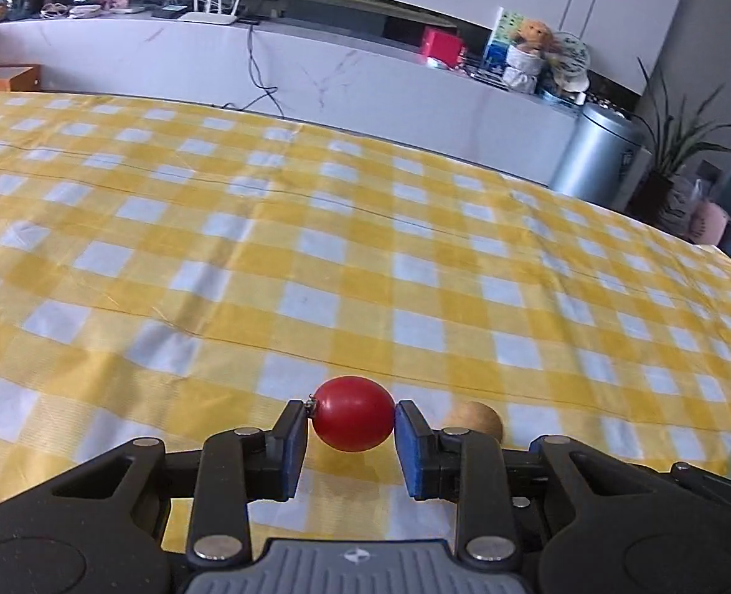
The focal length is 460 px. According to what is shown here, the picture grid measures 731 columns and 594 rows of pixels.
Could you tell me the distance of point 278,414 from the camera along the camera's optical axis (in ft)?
0.636

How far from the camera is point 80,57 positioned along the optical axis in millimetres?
1339

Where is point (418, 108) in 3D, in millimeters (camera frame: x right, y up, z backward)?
(188, 664, -1541)

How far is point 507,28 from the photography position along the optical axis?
4.997ft

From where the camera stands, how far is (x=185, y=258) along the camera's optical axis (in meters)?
0.256

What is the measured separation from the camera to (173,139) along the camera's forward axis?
368 millimetres

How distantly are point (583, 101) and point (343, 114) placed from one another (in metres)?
0.952

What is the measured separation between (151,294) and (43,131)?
267 mm

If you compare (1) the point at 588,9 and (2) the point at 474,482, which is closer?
(2) the point at 474,482

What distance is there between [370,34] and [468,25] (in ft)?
1.269

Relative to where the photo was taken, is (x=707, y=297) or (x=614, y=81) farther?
(x=614, y=81)

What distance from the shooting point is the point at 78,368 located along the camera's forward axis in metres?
0.179

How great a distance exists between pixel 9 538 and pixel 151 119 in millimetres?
433

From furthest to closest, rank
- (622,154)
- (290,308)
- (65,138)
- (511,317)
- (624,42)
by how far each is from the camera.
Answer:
(624,42), (622,154), (65,138), (511,317), (290,308)

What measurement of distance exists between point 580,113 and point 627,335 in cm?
142.9

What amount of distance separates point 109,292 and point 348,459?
0.149 meters

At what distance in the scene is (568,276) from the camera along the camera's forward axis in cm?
35.2

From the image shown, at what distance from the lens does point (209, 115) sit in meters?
0.424

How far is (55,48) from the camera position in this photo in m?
1.301

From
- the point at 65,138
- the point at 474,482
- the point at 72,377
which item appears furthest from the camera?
the point at 65,138

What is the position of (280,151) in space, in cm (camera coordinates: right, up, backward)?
(-7.4, 12.8, -39.1)

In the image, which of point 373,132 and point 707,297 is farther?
point 373,132

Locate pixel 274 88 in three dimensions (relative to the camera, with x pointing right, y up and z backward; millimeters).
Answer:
(-315, 727, -1486)
